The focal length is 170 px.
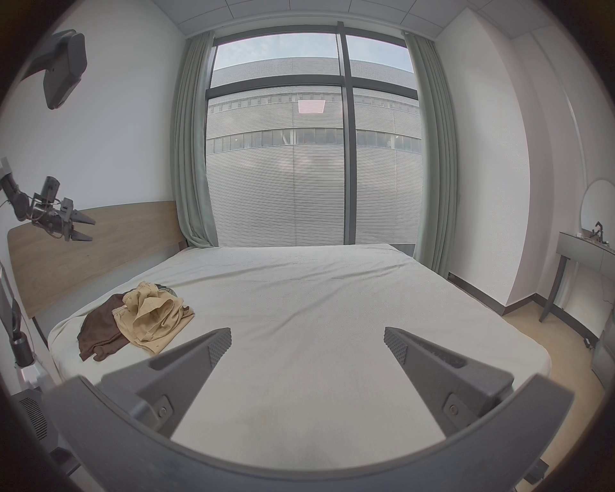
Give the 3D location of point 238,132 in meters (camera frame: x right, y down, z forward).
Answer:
(-0.657, -1.087, 1.325)

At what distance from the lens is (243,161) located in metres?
1.403

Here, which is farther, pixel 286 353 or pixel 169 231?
pixel 169 231

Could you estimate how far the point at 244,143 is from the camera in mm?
1358

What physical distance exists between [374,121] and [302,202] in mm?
1047

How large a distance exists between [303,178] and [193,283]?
1.235 meters

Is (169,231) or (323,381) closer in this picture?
(323,381)

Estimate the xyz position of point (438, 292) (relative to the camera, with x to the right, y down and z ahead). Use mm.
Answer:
(601, 212, 625)

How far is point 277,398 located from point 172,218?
63.32 inches

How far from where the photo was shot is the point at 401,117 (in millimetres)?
1234

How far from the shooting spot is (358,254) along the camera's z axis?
1200mm

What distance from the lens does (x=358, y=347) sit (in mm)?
407

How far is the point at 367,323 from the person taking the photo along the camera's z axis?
0.500m

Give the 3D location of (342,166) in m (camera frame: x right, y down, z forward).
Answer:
(0.338, -0.755, 1.466)

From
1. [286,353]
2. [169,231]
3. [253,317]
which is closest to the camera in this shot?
[286,353]

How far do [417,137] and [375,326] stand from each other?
1770 millimetres

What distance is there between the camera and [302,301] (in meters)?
0.646

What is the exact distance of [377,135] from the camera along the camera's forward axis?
4.232ft

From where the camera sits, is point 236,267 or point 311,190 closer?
point 236,267

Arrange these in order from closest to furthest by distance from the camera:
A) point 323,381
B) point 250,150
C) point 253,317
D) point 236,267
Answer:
1. point 323,381
2. point 253,317
3. point 236,267
4. point 250,150

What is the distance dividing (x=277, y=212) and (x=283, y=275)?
2.743 feet

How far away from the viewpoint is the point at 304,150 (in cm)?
141.1

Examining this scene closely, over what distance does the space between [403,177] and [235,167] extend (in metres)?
1.589
